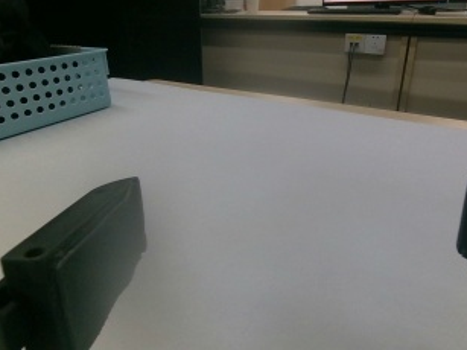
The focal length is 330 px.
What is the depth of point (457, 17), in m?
1.23
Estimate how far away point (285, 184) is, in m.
0.29
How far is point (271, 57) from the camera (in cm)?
161.0
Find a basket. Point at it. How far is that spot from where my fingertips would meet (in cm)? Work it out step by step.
Where the fingertips would meet: at (296, 186), depth ~ 11.2 cm
Basket: at (23, 95), depth ~ 39.5 cm
Forward = object depth - fingertip depth = 39.5 - 11.2 = 28.3 cm
Right of the fingertips ~ -30.6 cm
Down from the fingertips ~ -9.3 cm
Distance = sqrt(forward**2 + right**2 + down**2) = sqrt(28.3**2 + (-30.6)**2 + (-9.3)**2) = 42.7 cm
